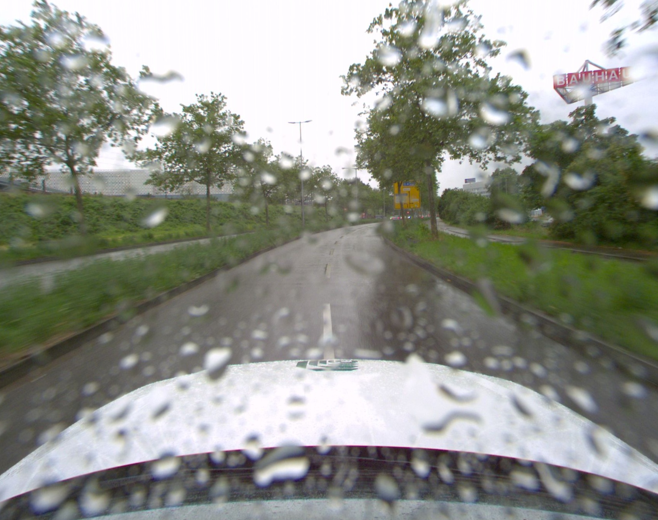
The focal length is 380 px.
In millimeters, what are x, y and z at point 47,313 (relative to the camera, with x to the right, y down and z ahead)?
(-3354, 609, 4502)

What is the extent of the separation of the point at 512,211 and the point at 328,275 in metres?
23.0

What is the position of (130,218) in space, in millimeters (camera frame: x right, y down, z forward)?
(-26638, -5617, 49378)

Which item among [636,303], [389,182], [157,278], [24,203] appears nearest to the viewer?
[636,303]

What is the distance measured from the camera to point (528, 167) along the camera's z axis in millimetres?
29720

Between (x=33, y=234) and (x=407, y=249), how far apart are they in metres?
38.0

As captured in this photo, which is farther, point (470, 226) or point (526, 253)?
point (470, 226)

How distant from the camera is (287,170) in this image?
4640cm

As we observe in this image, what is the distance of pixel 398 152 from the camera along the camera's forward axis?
21073 millimetres

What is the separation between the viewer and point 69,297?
527cm

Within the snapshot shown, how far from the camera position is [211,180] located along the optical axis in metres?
35.6

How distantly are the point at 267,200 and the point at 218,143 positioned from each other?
1740 centimetres

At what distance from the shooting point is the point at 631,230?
45.4 ft

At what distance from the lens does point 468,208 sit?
133 feet

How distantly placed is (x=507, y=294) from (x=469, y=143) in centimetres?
1094

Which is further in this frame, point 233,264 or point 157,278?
point 233,264

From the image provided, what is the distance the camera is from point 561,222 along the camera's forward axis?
1854 cm

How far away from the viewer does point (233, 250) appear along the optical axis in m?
11.8

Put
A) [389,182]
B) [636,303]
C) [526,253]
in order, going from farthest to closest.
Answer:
[389,182] → [526,253] → [636,303]

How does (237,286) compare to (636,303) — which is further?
(237,286)

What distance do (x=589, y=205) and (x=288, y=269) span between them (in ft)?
43.0

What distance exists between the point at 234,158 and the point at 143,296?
2897 cm

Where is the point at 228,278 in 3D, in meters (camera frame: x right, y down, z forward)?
(-2.57, 0.43, 9.64)
